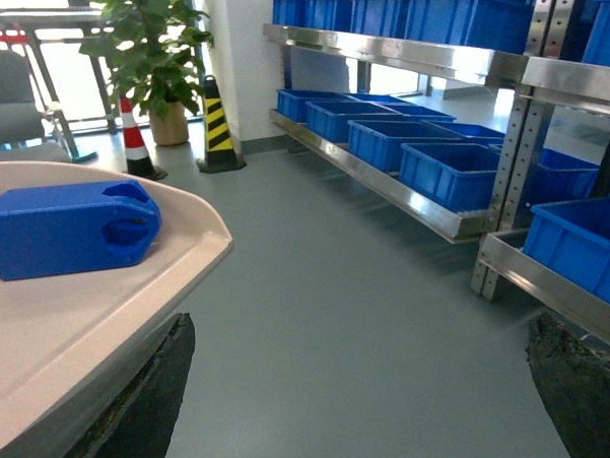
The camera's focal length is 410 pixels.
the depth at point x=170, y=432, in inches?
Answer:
3.6 inches.
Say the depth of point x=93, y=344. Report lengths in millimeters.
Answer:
210 millimeters.
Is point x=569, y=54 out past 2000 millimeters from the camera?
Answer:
No.
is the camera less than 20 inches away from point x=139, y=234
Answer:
Yes.
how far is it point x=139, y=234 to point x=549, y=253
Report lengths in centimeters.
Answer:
123.4 centimeters.
